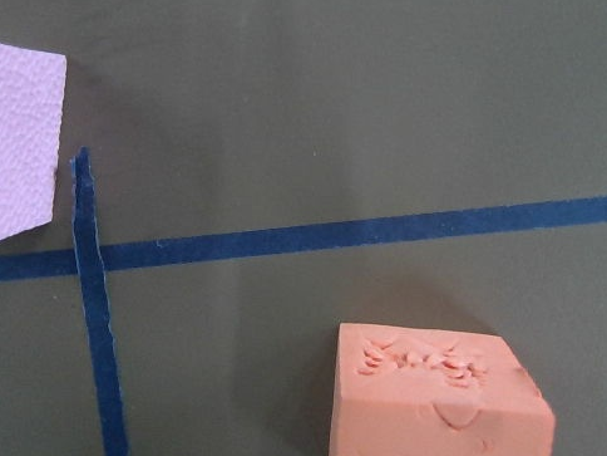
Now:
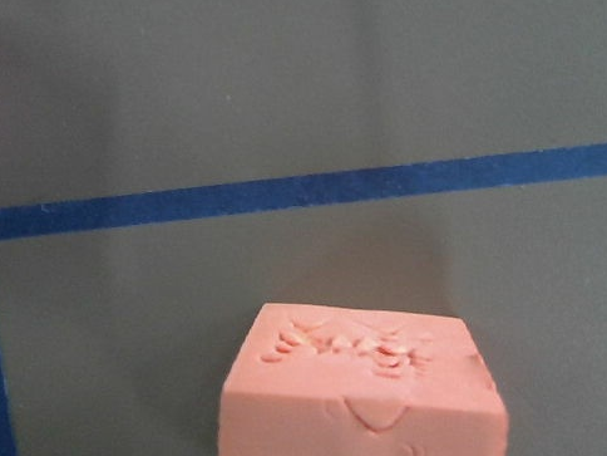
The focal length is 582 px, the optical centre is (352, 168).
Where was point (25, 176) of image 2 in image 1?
[143, 217]
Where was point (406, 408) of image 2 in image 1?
[479, 411]
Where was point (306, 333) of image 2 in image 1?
[383, 350]
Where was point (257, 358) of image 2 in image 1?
[355, 371]
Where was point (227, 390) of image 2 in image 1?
[343, 397]
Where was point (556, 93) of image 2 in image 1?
[580, 155]
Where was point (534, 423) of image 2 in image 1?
[557, 421]
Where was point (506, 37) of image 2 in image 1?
[541, 109]
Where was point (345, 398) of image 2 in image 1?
[433, 404]
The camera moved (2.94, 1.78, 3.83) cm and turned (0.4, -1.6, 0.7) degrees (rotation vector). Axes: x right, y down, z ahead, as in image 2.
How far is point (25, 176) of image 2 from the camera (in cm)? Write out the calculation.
Match in image 1: (143, 217)
Lens distortion: small
With the camera's turn undone = (143, 217) rotated by (-0.4, 1.6, -0.7) degrees = (162, 223)
Shift in x = 162 − 25 = 137 px
Pixels from centre = 162 − 352 = -190 px
Depth = (focal length × move right − pixels from centre × move ahead) ÷ shift = (582 × 2.94 − (-190) × 3.83) ÷ 137 = (1711.08 − (-727.7)) ÷ 137 = 2438.78 ÷ 137 = 17.8 cm
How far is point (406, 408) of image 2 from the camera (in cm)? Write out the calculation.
Match in image 1: (479, 411)
Lens distortion: small
With the camera's turn undone = (479, 411) rotated by (-0.4, 1.6, -0.7) degrees = (500, 416)
Shift in x = 500 − 406 = 94 px
Pixels from centre = 500 − 352 = 148 px
Depth = (focal length × move right − pixels from centre × move ahead) ÷ shift = (582 × 2.94 − 148 × 3.83) ÷ 94 = (1711.08 − 566.84) ÷ 94 = 1144.24 ÷ 94 = 12.2 cm
